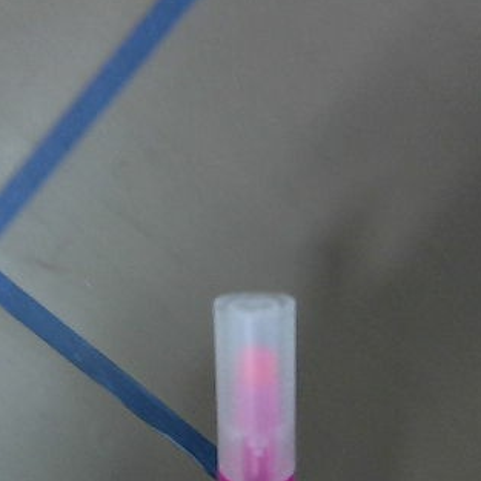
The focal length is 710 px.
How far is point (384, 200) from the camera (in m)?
0.250
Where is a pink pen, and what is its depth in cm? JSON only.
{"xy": [254, 323], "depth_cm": 14.0}
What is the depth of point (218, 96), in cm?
24.5
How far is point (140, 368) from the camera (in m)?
0.263
